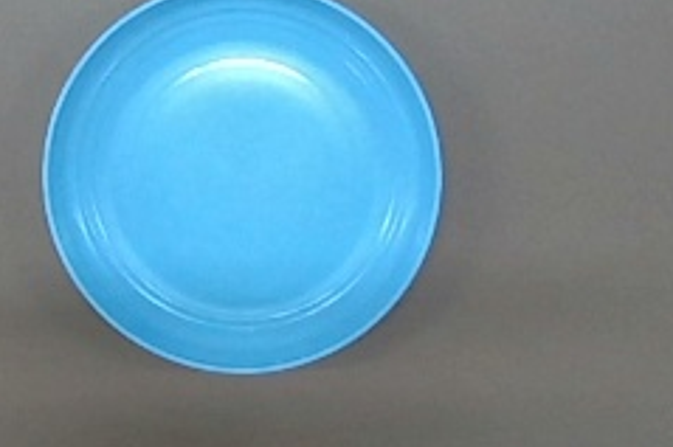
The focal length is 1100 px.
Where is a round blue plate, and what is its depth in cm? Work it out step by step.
Location: (243, 141)
Endpoints: (103, 37), (382, 315)
Size in the image = √((382 - 103)² + (315 - 37)²) = 394 px
Real size ≈ 19.7 cm
Distance = focal length × real size / size in the image = 1100 × 19.7 / 394 = 55.0 cm
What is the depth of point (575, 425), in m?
0.58
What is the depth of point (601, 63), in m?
0.56
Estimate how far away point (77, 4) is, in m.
0.56
